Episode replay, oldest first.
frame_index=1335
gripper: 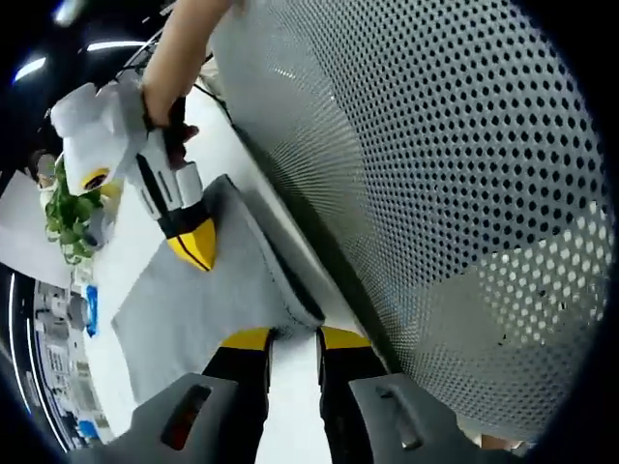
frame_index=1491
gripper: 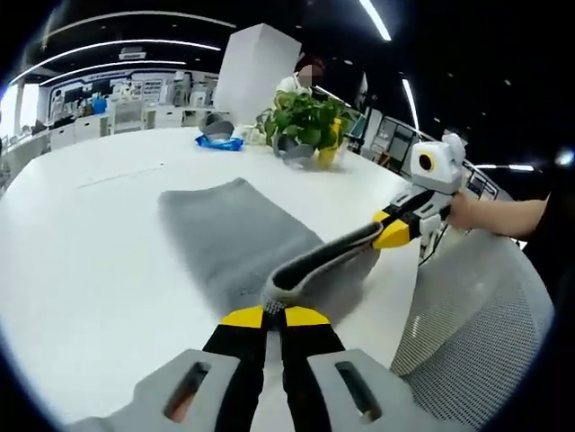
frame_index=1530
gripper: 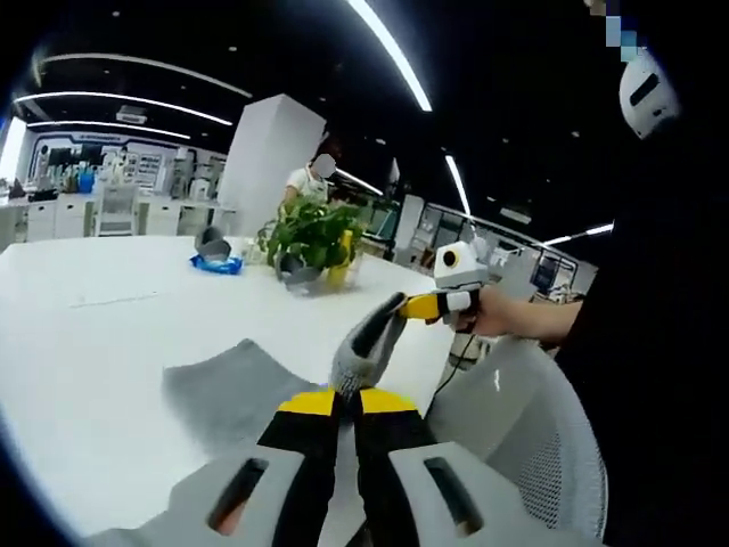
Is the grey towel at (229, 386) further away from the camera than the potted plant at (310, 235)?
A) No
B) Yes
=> A) No
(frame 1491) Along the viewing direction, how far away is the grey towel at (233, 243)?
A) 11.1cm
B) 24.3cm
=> B) 24.3cm
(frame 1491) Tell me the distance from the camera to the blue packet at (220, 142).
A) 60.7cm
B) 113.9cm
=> A) 60.7cm
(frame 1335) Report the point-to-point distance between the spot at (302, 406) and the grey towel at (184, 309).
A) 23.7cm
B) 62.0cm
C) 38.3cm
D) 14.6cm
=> D) 14.6cm
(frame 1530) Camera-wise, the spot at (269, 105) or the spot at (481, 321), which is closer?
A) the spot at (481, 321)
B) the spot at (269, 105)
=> A) the spot at (481, 321)
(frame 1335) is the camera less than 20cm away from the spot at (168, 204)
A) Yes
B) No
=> A) Yes
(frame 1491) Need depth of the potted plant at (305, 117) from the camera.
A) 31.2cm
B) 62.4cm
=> B) 62.4cm
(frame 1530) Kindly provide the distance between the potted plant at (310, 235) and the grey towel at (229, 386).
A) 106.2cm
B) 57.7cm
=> B) 57.7cm
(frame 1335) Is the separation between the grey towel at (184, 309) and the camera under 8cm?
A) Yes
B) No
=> B) No
